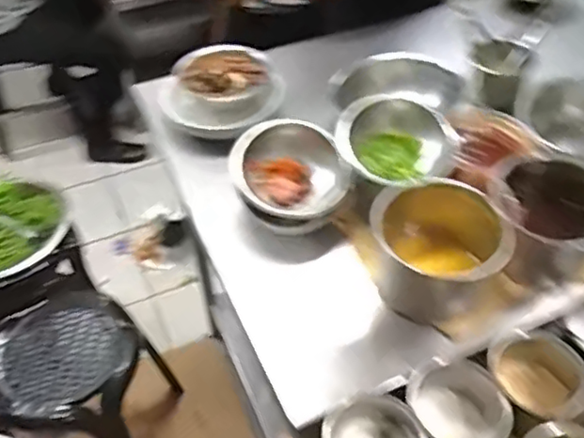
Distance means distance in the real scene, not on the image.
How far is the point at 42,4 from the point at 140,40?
347mm

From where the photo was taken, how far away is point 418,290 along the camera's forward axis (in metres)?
0.857

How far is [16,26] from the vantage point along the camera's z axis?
2.159 metres

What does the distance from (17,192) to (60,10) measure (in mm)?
871

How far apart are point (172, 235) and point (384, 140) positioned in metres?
1.219

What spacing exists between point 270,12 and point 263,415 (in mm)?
1045

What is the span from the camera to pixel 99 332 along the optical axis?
4.566ft

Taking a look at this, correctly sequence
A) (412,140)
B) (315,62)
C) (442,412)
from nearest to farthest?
(442,412), (412,140), (315,62)

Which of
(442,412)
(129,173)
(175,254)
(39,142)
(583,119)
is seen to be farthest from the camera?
(39,142)

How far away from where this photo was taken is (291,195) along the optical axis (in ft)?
3.228

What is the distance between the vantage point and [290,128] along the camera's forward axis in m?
0.977

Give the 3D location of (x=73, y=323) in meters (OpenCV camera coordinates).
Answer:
(-0.494, 0.237, 1.410)

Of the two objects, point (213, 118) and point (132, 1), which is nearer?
point (213, 118)

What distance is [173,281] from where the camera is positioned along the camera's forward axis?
201.8 cm

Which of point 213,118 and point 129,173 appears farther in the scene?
point 129,173

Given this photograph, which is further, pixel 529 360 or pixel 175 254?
pixel 175 254

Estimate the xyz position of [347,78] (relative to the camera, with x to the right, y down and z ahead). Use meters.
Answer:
(0.100, -0.254, 1.126)

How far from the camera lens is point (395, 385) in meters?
0.811

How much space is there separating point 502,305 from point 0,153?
7.332 ft

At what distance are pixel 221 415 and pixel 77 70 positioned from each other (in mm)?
1448

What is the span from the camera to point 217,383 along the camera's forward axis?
6.023ft

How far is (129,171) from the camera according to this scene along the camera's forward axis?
2.299 metres

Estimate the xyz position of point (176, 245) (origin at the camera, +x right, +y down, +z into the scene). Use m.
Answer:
(-0.372, 0.086, 2.001)
